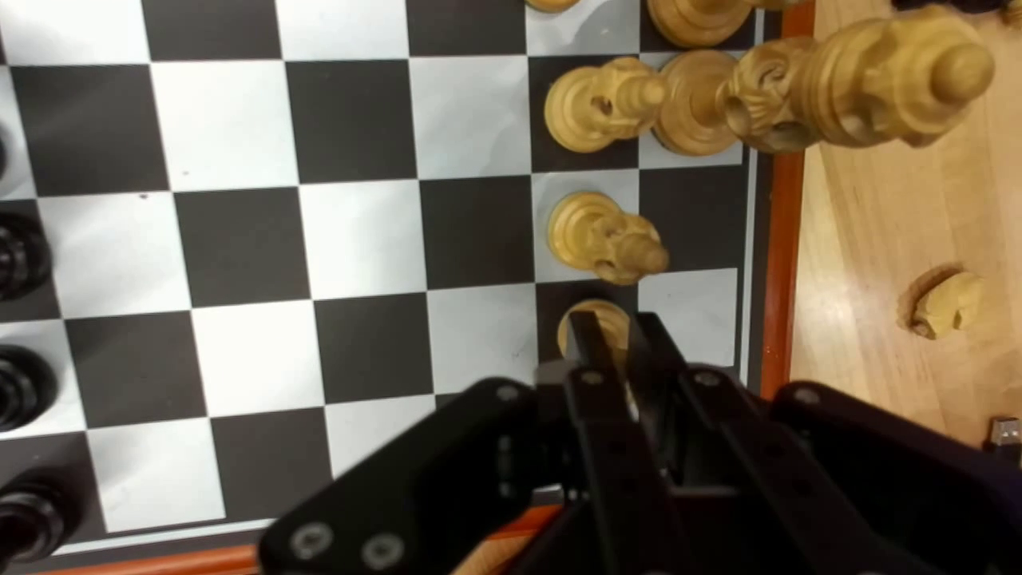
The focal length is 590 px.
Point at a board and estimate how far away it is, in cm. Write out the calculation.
Position in the image: (479, 228)
Edge pixels: (43, 286), (762, 286)
Size in the image = 762 − 43 = 719 px
Actual size ≈ 25.6 cm
Depth = focal length × actual size ÷ size in the image = 590 × 25.6 ÷ 719 = 21.0 cm
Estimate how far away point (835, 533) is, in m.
0.075
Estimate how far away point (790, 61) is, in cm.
14.8
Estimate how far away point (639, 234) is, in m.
0.163
